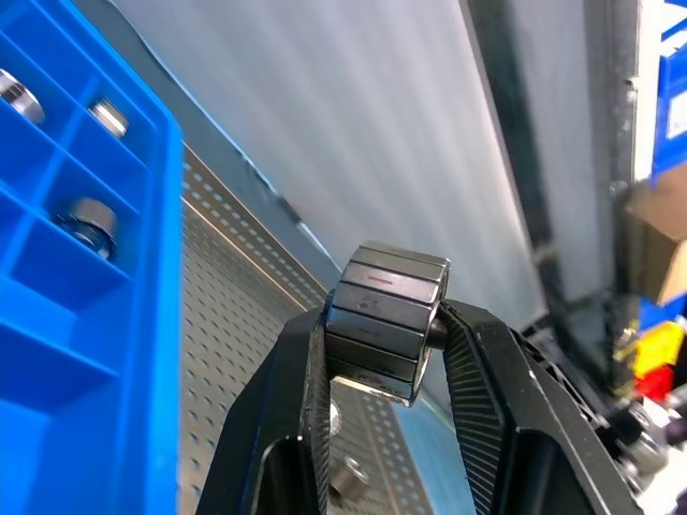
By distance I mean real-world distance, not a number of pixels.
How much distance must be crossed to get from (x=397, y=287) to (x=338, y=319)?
0.59 inches

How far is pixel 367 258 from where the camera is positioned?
0.10m

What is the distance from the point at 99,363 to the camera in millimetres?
181

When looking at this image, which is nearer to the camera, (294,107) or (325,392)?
(325,392)

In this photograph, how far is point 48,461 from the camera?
0.16 m

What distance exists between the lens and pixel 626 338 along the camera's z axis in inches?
27.70

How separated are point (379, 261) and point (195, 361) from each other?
0.886 ft

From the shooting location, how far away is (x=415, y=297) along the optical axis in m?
0.09

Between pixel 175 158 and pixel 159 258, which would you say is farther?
pixel 175 158

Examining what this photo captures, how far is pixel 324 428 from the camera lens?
0.267 feet

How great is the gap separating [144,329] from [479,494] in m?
0.16

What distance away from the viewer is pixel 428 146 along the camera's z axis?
0.74 metres

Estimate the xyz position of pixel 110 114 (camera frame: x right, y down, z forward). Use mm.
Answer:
(-154, -98, 277)

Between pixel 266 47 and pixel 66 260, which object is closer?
pixel 66 260

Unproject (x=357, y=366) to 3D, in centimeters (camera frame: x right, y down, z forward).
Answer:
(0.3, 2.4, 9.7)

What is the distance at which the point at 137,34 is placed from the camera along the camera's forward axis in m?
0.59

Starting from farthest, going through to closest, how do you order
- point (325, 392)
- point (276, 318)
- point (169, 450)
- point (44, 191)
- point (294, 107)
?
point (294, 107) → point (276, 318) → point (44, 191) → point (169, 450) → point (325, 392)

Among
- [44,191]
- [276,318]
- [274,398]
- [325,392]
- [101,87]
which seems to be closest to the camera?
[274,398]

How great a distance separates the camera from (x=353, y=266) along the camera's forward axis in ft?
0.33

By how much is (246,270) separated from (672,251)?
0.50 m

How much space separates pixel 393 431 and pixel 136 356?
48.8 centimetres

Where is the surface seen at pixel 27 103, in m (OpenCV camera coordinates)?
(-0.166, -0.084, 0.220)

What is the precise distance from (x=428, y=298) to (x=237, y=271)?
1.405 feet
